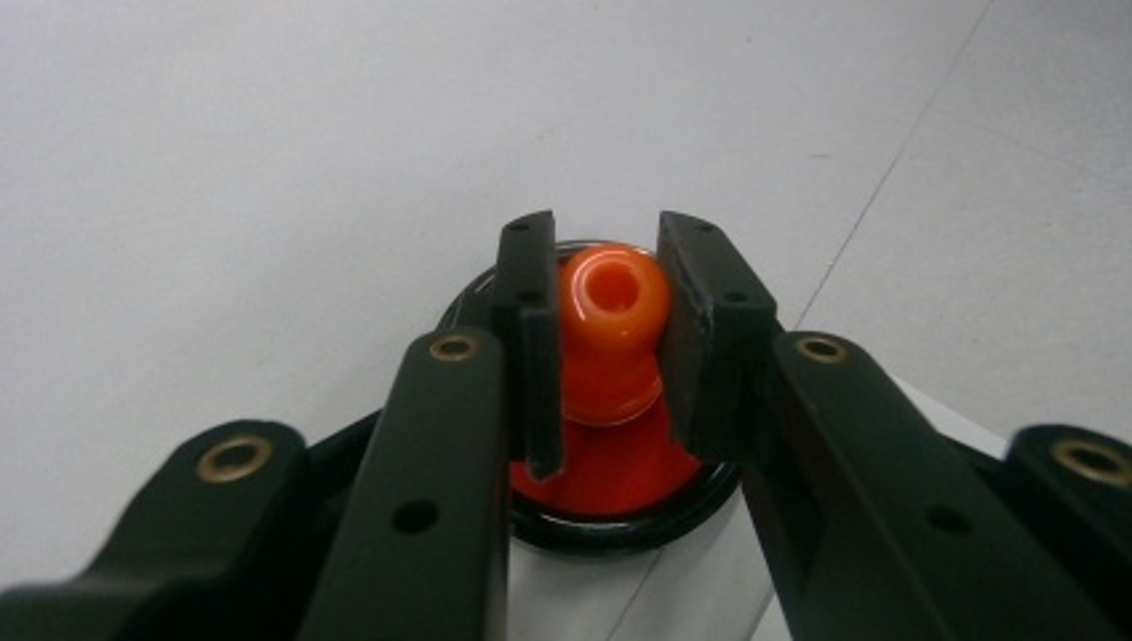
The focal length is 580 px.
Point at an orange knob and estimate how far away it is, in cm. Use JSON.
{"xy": [615, 287], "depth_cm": 9.7}
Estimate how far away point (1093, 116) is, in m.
0.18
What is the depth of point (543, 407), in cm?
7.8
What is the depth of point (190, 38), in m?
0.18
